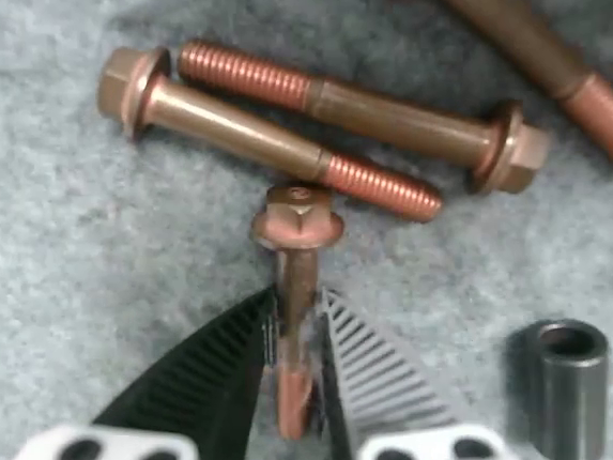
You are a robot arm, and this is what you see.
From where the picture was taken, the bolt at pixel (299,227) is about 10 cm away.
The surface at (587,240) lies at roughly 12 cm from the camera.
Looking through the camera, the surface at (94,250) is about 12 cm away.
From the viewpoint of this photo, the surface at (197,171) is 11 cm away.
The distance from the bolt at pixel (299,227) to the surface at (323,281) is 3 cm.
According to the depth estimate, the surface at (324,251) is 12 cm from the camera.
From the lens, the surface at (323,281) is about 12 cm away.
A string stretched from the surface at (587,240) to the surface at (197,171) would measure 9 cm.
